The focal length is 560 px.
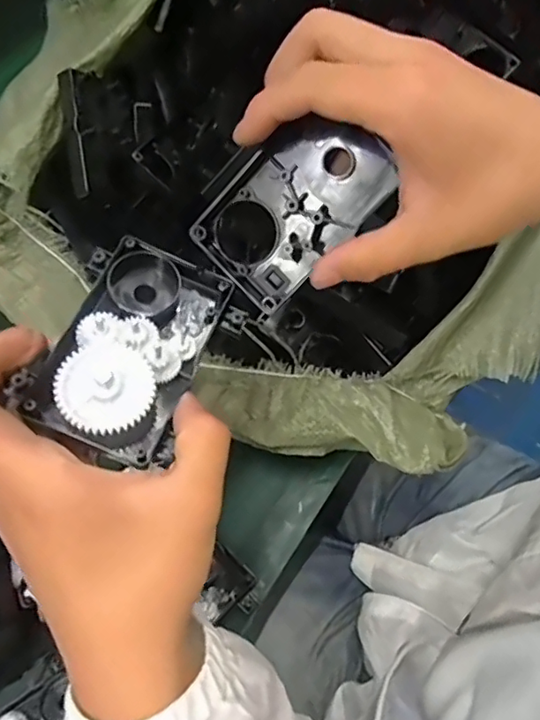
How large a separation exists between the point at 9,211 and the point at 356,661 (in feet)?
1.642

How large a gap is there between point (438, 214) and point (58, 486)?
19.0 centimetres

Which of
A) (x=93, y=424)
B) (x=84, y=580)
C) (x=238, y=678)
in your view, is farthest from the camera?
(x=238, y=678)

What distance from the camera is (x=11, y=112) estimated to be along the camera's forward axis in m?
0.575

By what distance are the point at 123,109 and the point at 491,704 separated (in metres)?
0.517

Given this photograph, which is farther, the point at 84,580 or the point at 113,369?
the point at 113,369

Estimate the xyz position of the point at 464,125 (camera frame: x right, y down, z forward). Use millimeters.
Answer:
(78, -94, 218)

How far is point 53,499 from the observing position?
20.7 cm

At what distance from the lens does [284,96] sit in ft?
0.763

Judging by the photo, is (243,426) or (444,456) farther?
(243,426)

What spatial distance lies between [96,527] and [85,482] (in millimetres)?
17

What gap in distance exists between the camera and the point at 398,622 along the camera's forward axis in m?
0.476

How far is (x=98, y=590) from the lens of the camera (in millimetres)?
212

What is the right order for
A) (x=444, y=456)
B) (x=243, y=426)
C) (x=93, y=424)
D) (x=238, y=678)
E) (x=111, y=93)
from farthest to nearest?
1. (x=111, y=93)
2. (x=243, y=426)
3. (x=444, y=456)
4. (x=238, y=678)
5. (x=93, y=424)

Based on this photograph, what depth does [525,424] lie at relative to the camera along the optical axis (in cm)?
120.8

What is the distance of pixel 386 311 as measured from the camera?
16.85 inches

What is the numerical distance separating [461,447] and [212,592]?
21.4 centimetres

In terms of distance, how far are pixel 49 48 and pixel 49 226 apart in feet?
0.592

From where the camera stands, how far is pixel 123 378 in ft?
0.808

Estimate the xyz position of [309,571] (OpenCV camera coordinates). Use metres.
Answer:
(0.040, 0.213, 0.562)

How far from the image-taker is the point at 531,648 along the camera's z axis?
0.300m

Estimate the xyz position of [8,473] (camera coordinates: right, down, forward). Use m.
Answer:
(-0.092, 0.040, 0.203)

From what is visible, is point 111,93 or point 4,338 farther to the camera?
point 111,93
